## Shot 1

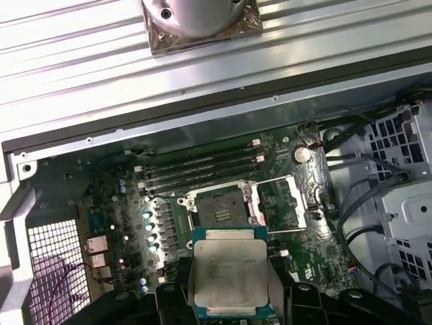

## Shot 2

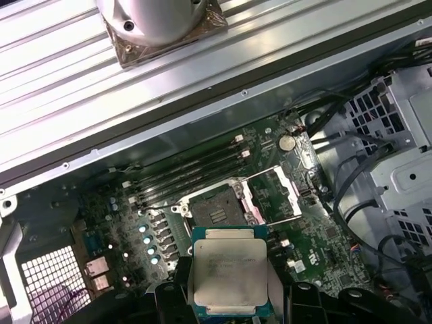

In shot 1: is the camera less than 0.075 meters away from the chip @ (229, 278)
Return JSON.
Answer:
{"answer": false}
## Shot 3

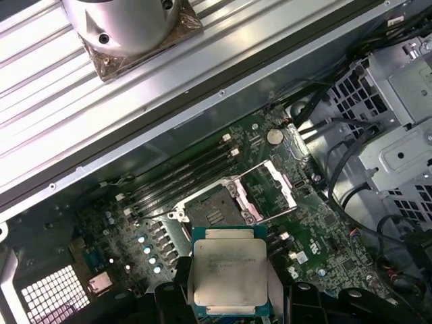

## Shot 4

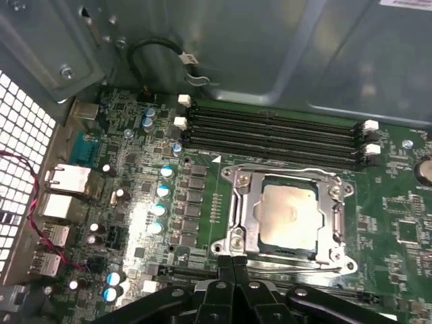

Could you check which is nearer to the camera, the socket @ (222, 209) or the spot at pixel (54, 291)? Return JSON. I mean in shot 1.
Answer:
{"answer": "spot at pixel (54, 291)"}
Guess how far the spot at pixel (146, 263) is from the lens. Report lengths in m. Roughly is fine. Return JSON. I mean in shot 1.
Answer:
{"answer_m": 0.33}
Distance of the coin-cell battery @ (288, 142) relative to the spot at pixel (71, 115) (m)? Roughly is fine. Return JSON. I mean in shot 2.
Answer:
{"answer_m": 0.29}
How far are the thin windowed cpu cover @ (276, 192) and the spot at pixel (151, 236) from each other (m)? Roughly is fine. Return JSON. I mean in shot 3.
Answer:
{"answer_m": 0.17}
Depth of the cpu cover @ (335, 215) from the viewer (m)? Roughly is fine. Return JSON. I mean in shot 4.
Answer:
{"answer_m": 0.19}
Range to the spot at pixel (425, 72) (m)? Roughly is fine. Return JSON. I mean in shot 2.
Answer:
{"answer_m": 0.26}
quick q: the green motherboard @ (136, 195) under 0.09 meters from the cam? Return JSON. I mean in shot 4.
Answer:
{"answer": false}
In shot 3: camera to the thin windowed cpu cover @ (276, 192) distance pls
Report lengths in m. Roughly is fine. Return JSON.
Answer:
{"answer_m": 0.33}
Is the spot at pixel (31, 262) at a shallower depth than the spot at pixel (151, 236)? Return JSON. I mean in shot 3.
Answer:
{"answer": true}
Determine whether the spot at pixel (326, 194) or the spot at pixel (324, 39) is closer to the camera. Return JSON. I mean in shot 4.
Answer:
{"answer": "spot at pixel (324, 39)"}
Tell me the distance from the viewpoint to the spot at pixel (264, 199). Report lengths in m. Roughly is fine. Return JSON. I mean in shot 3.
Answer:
{"answer_m": 0.33}
